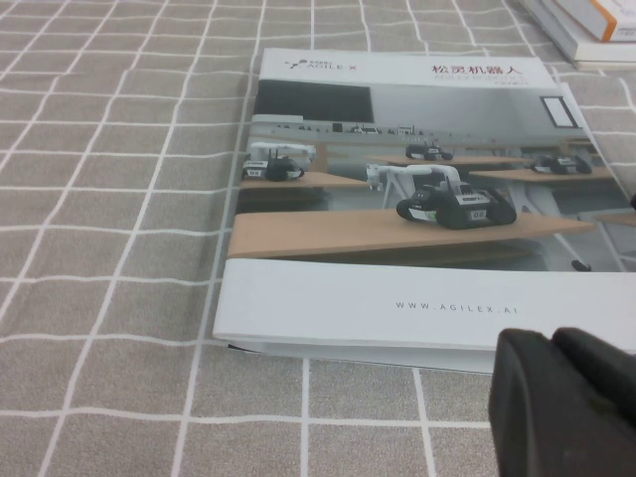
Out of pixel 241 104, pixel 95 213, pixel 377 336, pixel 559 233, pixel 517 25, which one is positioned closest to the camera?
pixel 377 336

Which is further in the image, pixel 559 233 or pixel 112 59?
pixel 112 59

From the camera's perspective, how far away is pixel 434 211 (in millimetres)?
301

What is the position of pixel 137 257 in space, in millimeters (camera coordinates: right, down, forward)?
(-96, 7, 318)

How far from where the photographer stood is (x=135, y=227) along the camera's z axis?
33.7 cm

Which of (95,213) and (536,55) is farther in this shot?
(536,55)

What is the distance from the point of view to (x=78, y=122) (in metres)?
0.42

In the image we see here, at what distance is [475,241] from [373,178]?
69mm

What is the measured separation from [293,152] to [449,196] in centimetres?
9.3

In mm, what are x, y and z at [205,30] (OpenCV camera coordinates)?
(-100, -186, 528)

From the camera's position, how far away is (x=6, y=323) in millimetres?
288

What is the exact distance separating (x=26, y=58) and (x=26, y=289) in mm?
274

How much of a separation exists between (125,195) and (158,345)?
0.12 m

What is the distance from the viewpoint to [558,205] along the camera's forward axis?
0.31 meters

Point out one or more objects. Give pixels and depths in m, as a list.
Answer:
- brochure (397, 199): 0.311 m

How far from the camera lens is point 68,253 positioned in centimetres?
32.2

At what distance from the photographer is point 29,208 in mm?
352

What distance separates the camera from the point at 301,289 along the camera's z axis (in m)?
0.27
